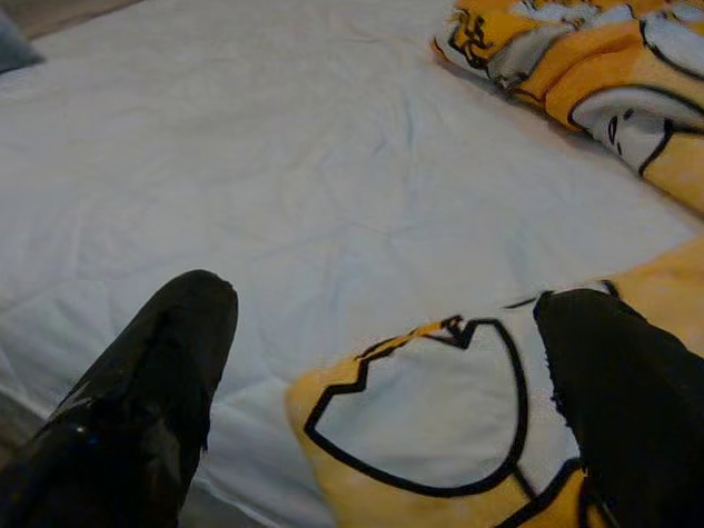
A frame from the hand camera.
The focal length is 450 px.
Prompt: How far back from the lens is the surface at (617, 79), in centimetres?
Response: ~36.1 centimetres

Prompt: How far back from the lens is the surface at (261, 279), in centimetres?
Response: ~32.1 centimetres

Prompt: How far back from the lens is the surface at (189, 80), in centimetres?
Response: ~62.2 centimetres

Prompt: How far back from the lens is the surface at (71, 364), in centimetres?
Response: ~33.0 centimetres

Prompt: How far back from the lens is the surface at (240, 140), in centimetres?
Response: ~47.9 centimetres

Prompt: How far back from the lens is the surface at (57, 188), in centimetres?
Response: ~44.1 centimetres

